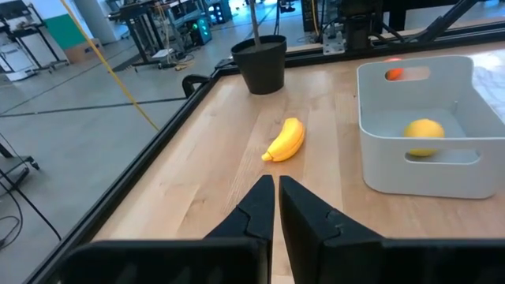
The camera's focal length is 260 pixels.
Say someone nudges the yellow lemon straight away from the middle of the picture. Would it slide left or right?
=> right
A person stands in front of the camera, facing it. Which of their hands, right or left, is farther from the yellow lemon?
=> right
